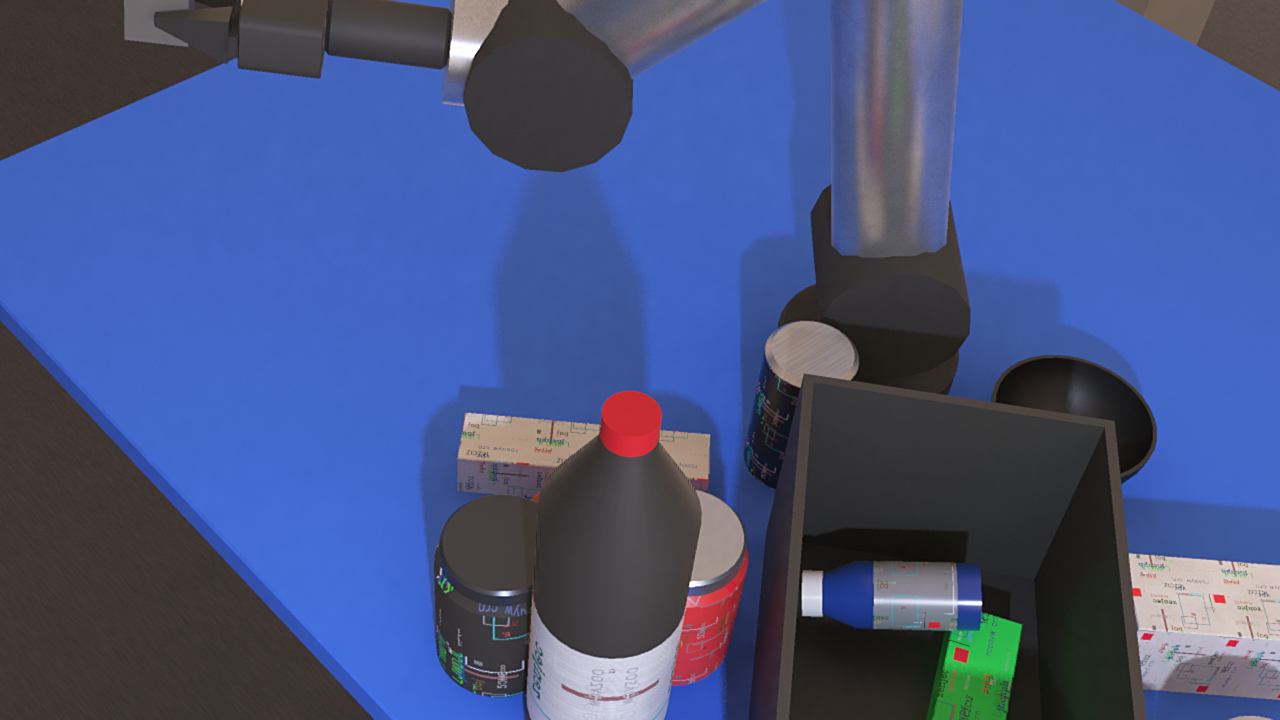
Between the point at [1195, 221] and the jar seen at [486, 594], the one that comes first in depth is the jar seen at [486, 594].
The estimated depth of the bottle seen at [897, 595] from the camera is one hundred centimetres.
The point at [828, 433] sits one hundred two centimetres from the camera.
The depth of the point at [832, 65] is one hundred one centimetres.
